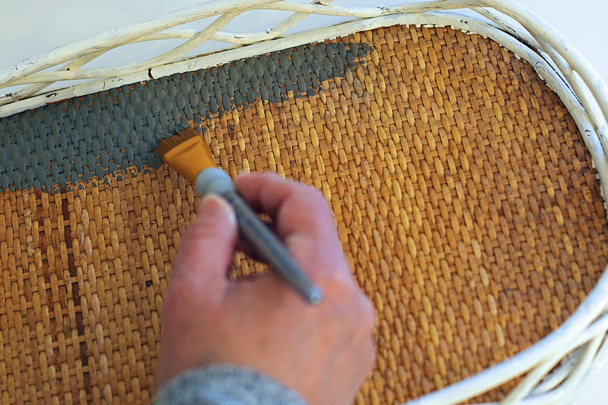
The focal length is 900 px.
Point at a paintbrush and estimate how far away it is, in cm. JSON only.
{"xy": [247, 218], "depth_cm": 41.0}
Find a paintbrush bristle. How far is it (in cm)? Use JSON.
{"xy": [174, 139], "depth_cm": 51.0}
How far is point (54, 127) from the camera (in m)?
0.54
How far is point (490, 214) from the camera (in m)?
0.49
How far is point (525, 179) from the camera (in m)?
0.50
